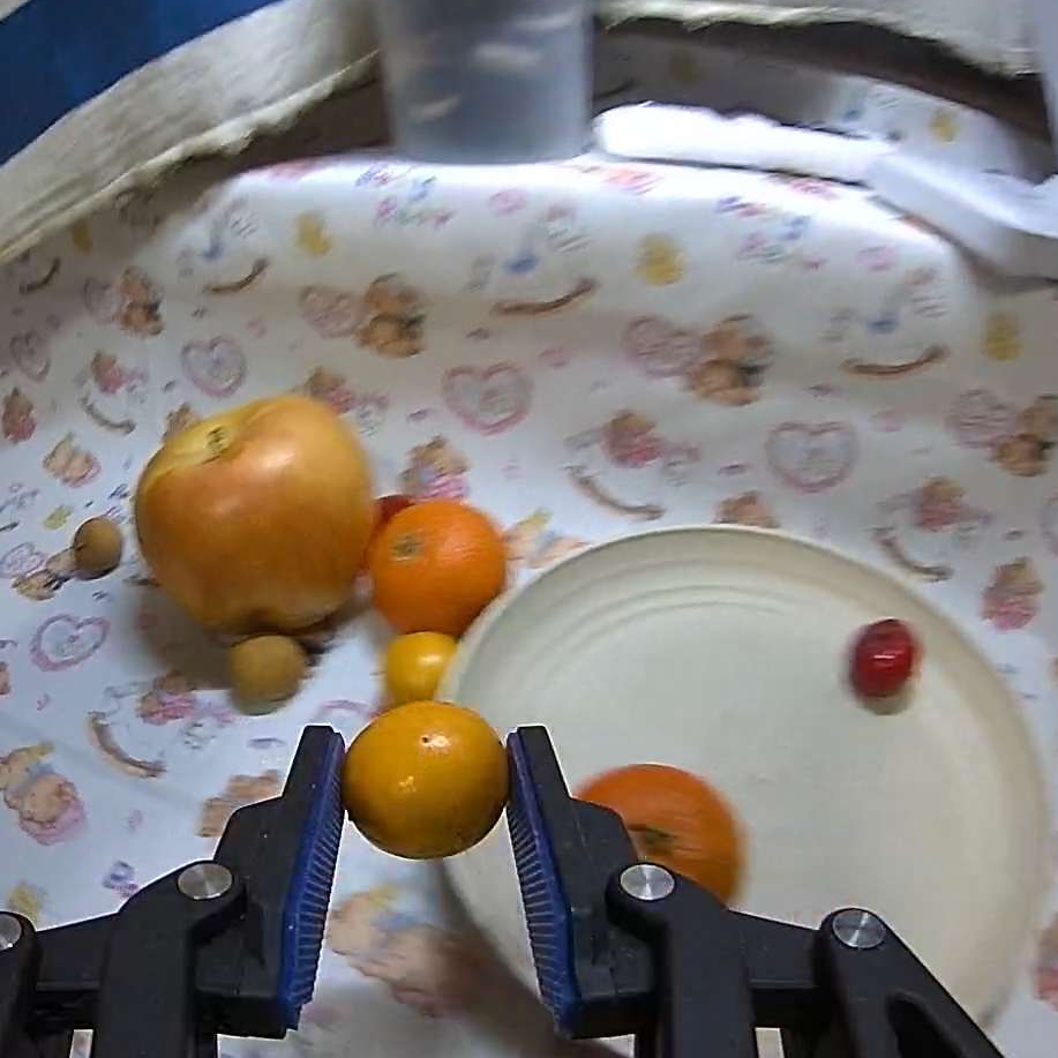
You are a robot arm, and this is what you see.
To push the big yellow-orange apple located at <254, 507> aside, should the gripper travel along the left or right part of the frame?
left

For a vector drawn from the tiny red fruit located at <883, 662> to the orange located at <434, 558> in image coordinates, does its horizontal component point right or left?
left

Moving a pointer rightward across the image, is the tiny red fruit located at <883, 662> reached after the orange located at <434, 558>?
yes

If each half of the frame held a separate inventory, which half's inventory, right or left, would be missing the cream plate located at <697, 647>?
left

